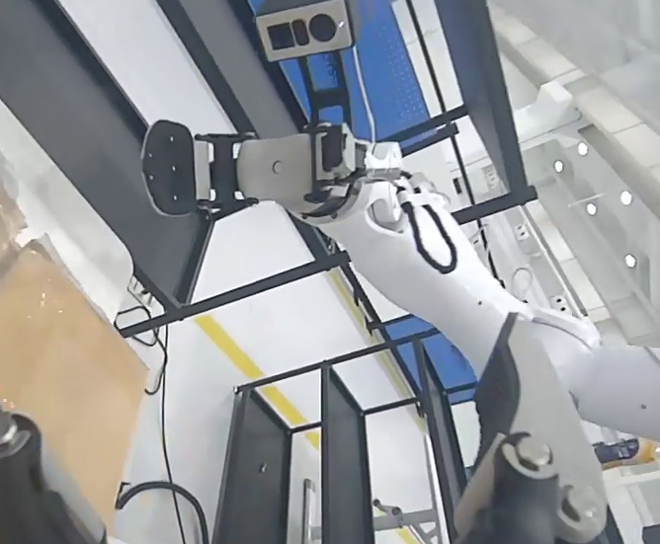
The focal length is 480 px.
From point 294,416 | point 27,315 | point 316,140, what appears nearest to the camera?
point 27,315

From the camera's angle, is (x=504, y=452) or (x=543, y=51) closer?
(x=504, y=452)

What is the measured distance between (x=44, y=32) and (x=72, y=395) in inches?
35.88

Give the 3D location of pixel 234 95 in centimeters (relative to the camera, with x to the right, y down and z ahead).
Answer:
(-13.5, -25.1, 67.3)

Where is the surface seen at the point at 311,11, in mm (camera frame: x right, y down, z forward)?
(-12, -166, 307)

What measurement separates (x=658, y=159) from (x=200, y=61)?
535.4 centimetres

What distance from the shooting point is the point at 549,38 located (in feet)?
17.06

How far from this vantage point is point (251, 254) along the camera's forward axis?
2.41m

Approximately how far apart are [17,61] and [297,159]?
0.73m

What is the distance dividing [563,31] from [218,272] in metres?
4.88

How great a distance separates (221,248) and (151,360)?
0.82 m

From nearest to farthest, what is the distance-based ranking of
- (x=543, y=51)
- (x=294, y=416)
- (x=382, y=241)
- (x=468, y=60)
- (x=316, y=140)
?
1. (x=316, y=140)
2. (x=382, y=241)
3. (x=468, y=60)
4. (x=294, y=416)
5. (x=543, y=51)

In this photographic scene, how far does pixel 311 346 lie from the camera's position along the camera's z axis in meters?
2.69

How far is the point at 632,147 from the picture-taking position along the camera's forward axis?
4.88 metres

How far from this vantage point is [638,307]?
16.717 ft

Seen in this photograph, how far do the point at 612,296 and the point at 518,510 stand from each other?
5.88 meters

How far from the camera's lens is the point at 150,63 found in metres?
2.13

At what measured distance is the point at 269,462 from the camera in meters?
1.75

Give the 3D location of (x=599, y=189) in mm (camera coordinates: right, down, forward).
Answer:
(2838, -872, 5311)

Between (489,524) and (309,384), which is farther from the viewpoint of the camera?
(309,384)

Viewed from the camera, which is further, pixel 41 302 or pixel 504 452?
pixel 41 302

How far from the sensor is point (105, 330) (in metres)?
0.26

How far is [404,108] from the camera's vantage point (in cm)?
285.0
